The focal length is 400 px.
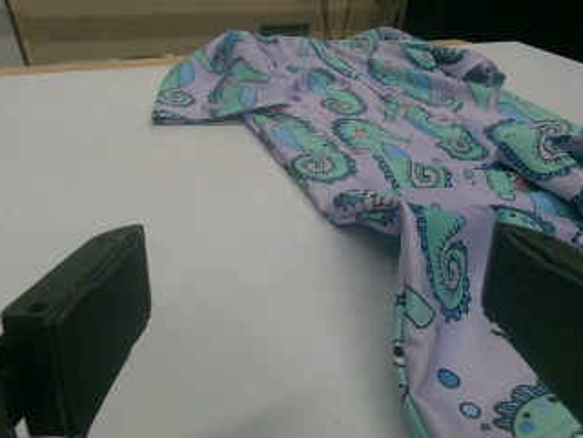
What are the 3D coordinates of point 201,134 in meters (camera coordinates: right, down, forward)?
(-0.069, -0.064, 0.298)

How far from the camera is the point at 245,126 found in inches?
12.31

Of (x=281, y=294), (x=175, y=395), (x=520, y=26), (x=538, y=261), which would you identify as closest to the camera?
(x=538, y=261)

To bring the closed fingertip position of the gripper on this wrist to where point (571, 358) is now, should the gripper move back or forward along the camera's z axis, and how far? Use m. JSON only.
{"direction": "back", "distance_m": 0.040}

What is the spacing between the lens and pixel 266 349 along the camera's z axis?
0.517 ft

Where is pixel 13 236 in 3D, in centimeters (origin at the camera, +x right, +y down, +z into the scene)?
(-14.1, 0.9, 19.3)

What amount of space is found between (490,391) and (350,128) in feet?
0.743

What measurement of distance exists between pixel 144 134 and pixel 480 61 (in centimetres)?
33.8

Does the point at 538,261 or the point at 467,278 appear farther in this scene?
the point at 467,278

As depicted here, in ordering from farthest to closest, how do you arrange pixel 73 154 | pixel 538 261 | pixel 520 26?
pixel 520 26, pixel 73 154, pixel 538 261

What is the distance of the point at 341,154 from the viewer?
272 mm

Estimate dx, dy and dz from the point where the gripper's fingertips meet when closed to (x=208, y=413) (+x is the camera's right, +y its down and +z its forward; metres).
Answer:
(-0.034, 0.059, 0.021)

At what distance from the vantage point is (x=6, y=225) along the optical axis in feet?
0.653

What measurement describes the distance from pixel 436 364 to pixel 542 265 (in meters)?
0.086

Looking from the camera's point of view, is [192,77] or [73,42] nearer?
[192,77]

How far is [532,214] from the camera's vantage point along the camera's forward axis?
0.782 feet

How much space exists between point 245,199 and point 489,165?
18.6 centimetres

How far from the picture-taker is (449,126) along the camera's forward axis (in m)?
0.338

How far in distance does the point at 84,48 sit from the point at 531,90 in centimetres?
130.3

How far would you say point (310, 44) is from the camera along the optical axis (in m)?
0.460

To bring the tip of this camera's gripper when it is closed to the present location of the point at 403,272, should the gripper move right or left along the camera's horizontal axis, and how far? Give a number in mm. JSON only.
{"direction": "right", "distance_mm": 38}

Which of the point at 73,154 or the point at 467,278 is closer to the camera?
the point at 467,278

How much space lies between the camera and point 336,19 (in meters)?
1.586

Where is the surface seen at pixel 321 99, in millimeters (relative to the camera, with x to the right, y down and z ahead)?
(27, -111, 368)

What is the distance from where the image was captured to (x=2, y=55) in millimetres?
1133

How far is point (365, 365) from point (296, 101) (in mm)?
266

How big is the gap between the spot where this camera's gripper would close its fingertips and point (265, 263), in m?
0.085
